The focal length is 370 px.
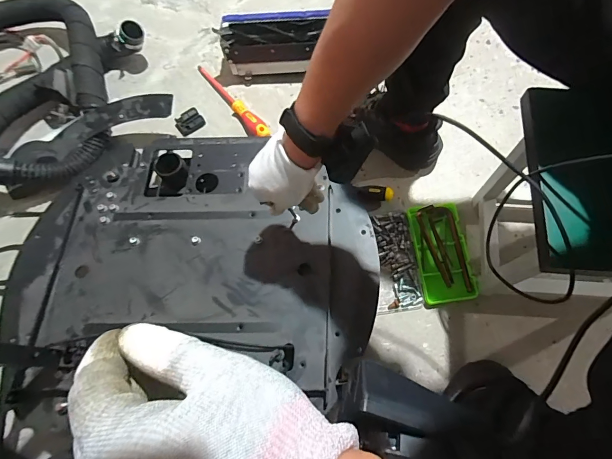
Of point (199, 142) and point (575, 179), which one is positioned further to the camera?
point (199, 142)

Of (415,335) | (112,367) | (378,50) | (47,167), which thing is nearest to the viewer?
(112,367)

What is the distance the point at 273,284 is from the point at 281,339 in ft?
0.274

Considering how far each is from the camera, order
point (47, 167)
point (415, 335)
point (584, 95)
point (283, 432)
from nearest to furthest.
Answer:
point (283, 432) → point (584, 95) → point (415, 335) → point (47, 167)

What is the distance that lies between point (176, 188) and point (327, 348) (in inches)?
16.88

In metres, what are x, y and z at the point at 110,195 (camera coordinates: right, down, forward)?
(-0.329, -0.058, 0.667)

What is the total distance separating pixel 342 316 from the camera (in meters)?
0.535

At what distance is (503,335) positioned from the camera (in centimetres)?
62.6

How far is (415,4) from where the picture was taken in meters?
0.271

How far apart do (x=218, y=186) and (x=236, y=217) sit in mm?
71

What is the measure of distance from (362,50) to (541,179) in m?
0.264

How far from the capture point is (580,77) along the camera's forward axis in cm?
35.5

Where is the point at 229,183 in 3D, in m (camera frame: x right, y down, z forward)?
(-0.129, -0.079, 0.652)

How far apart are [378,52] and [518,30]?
19.7 centimetres

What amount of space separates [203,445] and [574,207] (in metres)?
0.429

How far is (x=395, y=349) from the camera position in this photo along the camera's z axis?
0.636 m

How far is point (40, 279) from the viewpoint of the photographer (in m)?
0.622

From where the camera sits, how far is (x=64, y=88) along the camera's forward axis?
0.810 metres

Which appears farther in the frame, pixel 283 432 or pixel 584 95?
pixel 584 95

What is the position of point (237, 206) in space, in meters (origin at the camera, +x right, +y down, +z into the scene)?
(-0.112, -0.038, 0.631)

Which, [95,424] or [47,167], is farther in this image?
[47,167]

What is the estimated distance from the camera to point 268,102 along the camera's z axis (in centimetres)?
83.1

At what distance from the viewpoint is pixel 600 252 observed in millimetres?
359
